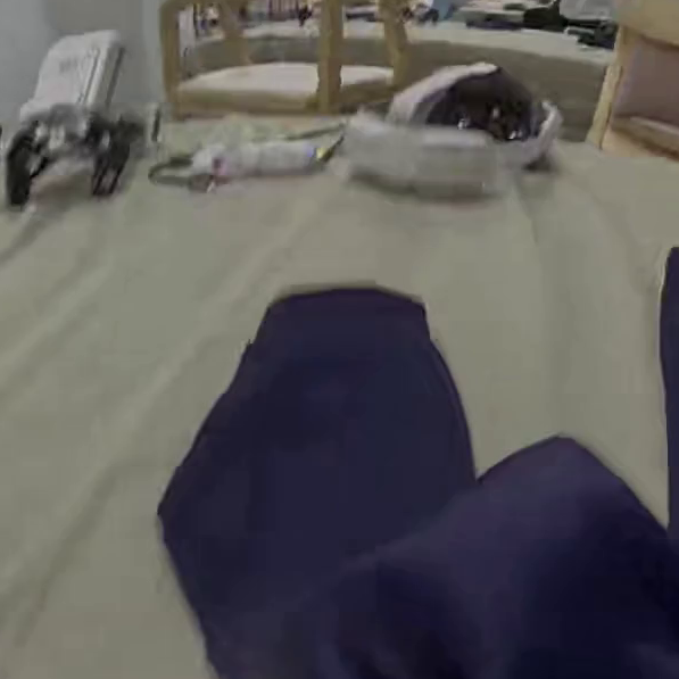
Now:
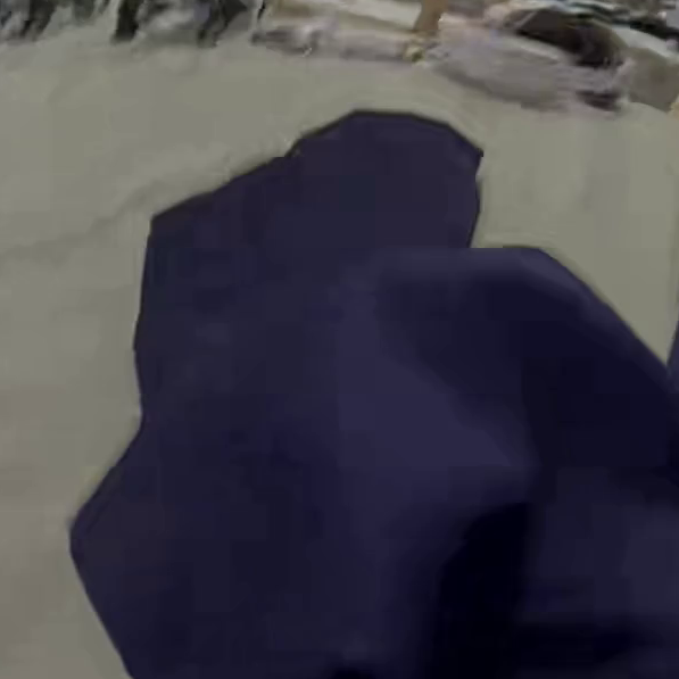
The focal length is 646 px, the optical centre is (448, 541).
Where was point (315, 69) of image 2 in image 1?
[227, 209]
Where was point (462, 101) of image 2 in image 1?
[393, 218]
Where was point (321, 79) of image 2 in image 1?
[239, 231]
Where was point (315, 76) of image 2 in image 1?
[231, 226]
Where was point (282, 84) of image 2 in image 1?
[200, 249]
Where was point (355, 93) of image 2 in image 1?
[276, 254]
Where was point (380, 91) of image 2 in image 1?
[302, 240]
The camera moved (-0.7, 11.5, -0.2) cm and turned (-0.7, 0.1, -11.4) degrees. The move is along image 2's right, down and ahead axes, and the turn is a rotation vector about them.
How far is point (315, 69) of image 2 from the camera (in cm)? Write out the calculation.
Match in image 1: (227, 209)
Lens distortion: too large to triangulate
Depth by eye ≈ 45.8 cm
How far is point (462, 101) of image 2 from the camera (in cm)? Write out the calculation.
Match in image 1: (393, 218)
Lens distortion: too large to triangulate
Depth by eye ≈ 44.5 cm
